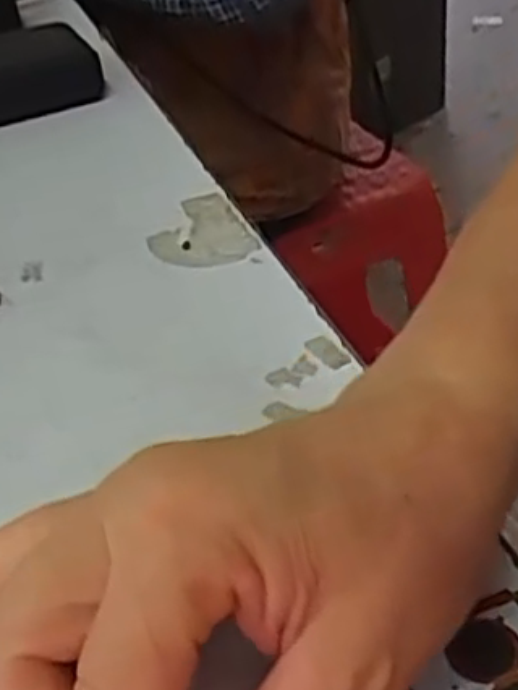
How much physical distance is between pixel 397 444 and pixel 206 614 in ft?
0.176

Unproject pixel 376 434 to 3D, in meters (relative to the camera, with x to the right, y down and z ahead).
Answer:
(0.025, 0.019, 0.200)

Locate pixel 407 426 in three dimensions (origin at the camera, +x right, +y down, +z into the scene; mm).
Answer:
(32, 18, 202)

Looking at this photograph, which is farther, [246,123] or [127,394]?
[246,123]

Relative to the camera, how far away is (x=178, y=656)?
17.3 cm

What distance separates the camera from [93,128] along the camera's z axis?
512mm

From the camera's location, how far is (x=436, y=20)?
2.194m

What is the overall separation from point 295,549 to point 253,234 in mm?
242

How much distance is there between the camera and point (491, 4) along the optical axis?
9.014 ft

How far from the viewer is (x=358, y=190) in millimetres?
1075

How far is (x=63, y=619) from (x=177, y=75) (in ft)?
2.317

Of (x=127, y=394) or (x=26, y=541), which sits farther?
(x=127, y=394)

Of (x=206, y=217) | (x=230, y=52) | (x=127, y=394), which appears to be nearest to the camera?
(x=127, y=394)

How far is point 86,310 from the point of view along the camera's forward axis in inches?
14.40

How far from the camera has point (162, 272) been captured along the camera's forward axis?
38.4 centimetres

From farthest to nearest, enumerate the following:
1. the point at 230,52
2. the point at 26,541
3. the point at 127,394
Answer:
1. the point at 230,52
2. the point at 127,394
3. the point at 26,541

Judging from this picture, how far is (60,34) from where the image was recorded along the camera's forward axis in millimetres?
542

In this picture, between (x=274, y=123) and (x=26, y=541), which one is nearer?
(x=26, y=541)

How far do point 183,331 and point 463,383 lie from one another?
0.150 meters

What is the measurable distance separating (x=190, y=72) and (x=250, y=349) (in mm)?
553

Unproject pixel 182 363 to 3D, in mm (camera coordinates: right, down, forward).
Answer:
(-27, 7, 332)

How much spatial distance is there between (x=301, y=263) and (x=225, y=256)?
640mm

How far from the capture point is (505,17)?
8.846 ft
